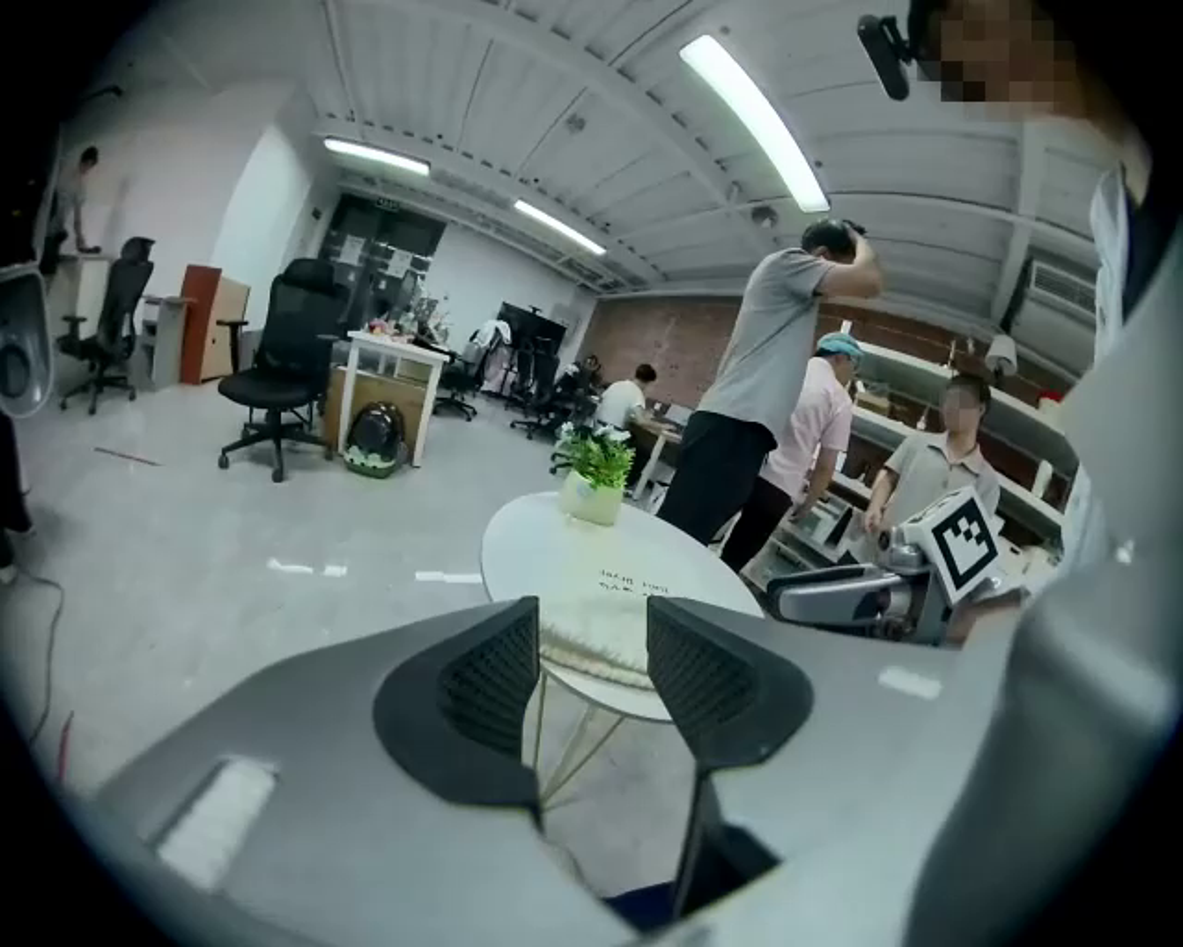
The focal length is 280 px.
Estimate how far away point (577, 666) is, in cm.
22.9
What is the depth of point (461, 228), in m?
3.459
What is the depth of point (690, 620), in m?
0.088
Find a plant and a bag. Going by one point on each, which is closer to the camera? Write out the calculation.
Plant: at (601, 455), depth ≈ 52.4 cm
Bag: at (376, 444), depth ≈ 136.3 cm
Compare the depths: 52.4 < 136.3
Closer to the camera: plant
